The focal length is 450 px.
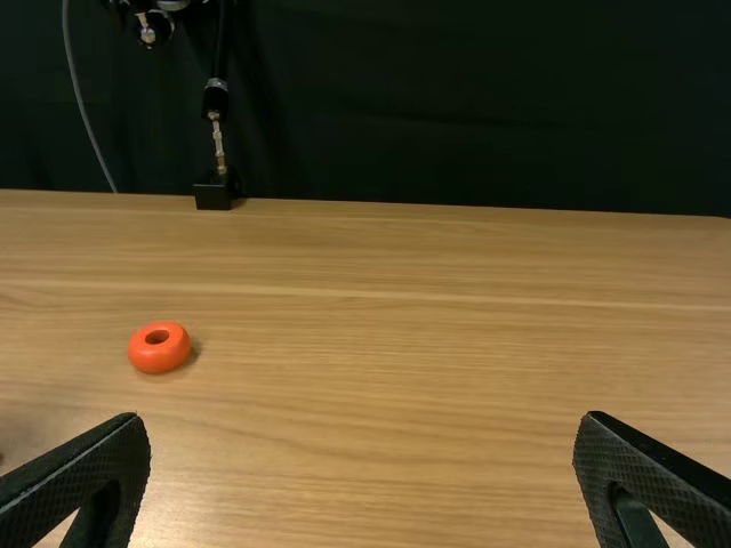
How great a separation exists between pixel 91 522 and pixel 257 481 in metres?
0.185

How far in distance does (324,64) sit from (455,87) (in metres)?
0.188

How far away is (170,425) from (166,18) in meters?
0.438

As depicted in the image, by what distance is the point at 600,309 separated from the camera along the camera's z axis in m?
0.403

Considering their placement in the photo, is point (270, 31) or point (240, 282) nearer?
point (240, 282)

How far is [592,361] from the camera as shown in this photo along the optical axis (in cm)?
34.4

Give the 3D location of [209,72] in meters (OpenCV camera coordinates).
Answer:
(-0.214, -0.294, 0.634)

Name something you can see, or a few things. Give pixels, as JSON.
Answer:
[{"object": "orange ring", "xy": [158, 348]}]

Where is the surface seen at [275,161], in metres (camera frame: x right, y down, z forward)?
(-0.132, -0.184, 0.711)

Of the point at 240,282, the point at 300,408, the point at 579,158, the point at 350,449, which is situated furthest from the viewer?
the point at 579,158

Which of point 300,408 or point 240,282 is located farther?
point 240,282

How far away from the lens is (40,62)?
2.124 ft

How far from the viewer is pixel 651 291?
432 millimetres

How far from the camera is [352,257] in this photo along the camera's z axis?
0.479 metres

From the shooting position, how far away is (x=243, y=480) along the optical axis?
0.253 meters

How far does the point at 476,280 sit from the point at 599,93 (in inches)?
14.76

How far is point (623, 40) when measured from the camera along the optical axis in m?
0.574

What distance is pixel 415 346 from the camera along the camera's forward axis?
0.355m
